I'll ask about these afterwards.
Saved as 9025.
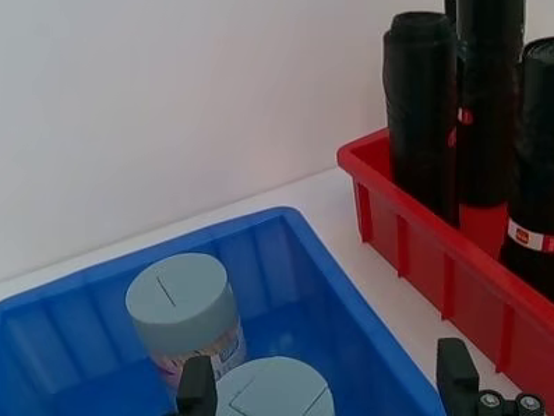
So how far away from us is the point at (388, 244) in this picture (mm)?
370
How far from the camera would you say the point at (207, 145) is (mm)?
435
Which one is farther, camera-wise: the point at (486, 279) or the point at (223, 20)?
point at (223, 20)
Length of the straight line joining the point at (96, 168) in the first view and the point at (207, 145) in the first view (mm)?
84
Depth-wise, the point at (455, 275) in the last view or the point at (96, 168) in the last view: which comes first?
point at (455, 275) in the last view
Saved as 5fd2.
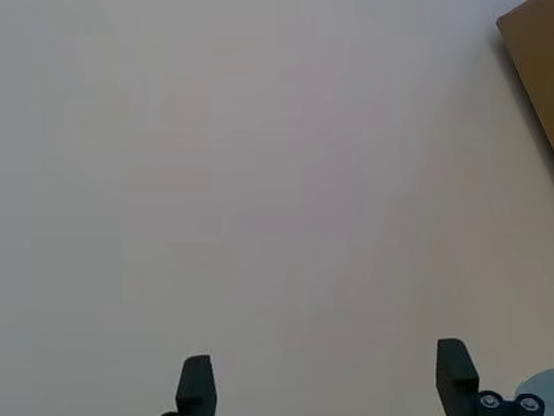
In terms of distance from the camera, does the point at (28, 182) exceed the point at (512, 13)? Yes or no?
no
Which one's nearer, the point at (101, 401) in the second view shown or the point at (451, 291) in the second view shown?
point at (101, 401) in the second view shown
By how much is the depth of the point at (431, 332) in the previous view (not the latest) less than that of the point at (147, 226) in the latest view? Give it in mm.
121
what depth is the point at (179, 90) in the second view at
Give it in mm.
484
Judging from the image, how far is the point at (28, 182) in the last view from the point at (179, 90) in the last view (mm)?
151
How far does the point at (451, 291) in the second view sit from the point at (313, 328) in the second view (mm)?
215
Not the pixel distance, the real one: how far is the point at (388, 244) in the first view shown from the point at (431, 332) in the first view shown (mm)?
69
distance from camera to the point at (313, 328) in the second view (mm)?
514
